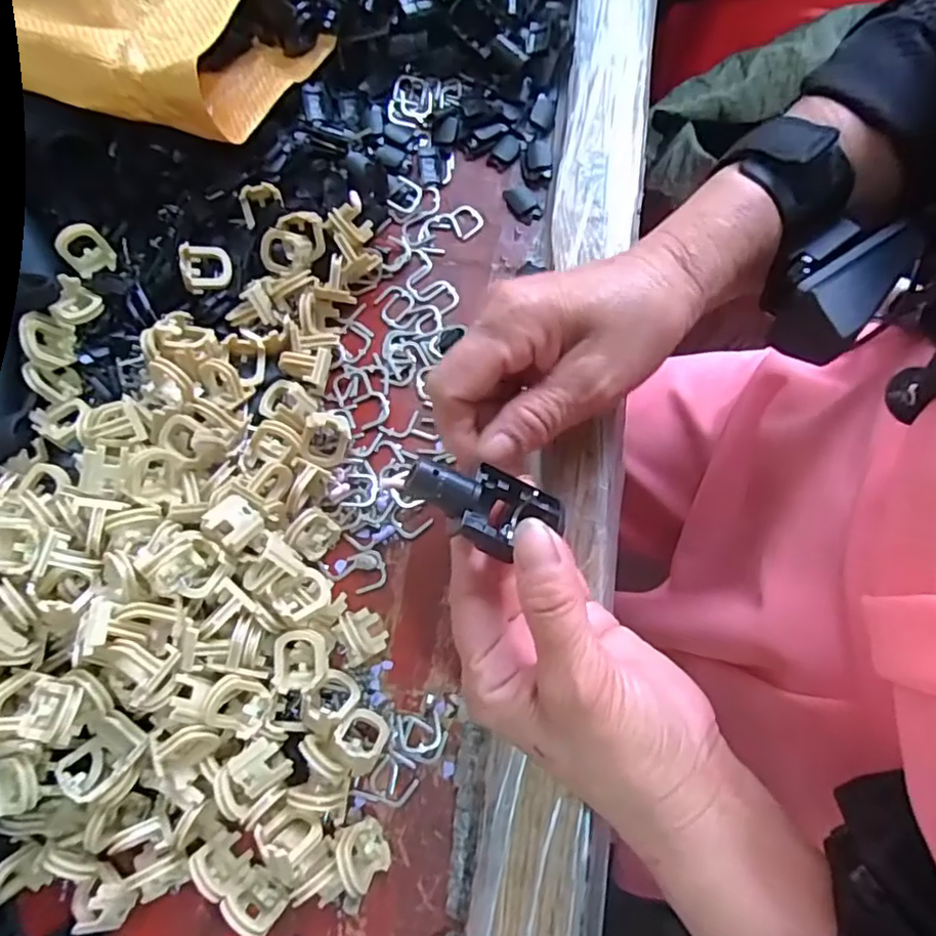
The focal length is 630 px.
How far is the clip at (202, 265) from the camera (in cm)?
32.1
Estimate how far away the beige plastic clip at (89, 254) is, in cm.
32.2
